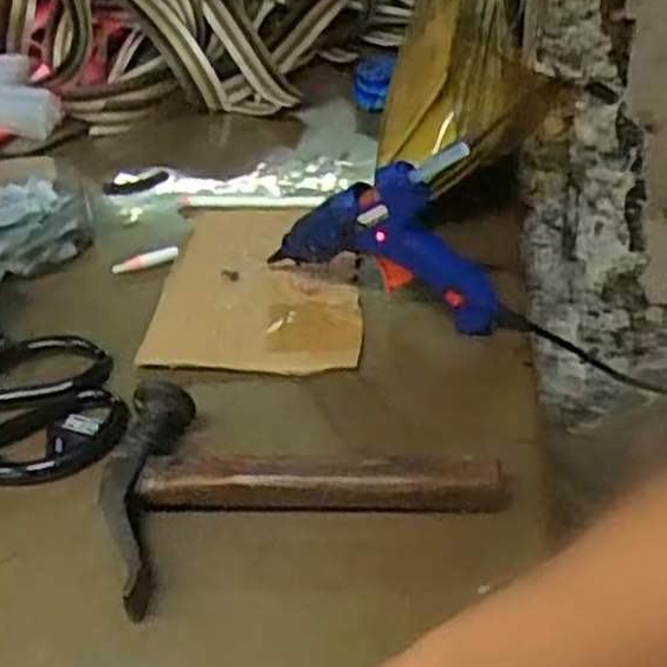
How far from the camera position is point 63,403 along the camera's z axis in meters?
0.481

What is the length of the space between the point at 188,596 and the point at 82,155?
0.480 m

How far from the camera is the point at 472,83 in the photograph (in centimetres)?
57.8

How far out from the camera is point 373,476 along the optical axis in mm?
414

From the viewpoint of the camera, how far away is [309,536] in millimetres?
418

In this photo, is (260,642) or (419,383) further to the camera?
(419,383)

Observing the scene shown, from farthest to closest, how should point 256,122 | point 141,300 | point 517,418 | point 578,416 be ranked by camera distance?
point 256,122 > point 578,416 > point 141,300 > point 517,418

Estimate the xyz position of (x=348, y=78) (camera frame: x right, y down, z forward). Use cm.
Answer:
(1.3, -22.8, 78.5)

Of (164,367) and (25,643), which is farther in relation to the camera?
(164,367)

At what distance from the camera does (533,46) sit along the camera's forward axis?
1.783 feet

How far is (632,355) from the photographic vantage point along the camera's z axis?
24.72 inches

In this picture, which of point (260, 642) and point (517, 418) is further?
point (517, 418)

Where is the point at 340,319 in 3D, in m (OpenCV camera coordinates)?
(0.004, -0.008, 0.534)

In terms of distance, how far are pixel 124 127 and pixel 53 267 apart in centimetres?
20.3

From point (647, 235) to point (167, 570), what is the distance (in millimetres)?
359

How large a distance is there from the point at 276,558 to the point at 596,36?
0.332 metres

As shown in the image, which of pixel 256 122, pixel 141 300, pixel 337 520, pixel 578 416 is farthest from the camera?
pixel 256 122

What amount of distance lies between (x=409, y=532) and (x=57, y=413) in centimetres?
20.2

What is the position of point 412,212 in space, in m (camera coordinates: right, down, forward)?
(0.044, -0.068, 0.492)

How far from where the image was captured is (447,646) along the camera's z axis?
0.882 feet

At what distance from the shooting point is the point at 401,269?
20.29 inches

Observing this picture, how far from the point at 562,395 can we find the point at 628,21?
0.941ft

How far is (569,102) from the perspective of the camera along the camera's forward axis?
54.2 centimetres
